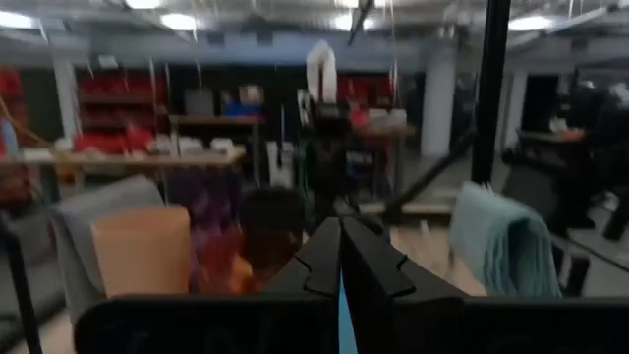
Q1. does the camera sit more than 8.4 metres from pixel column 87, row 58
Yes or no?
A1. no

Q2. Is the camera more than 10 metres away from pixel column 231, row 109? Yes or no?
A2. no

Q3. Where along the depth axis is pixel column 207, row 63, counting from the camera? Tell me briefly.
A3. About 4.75 metres.

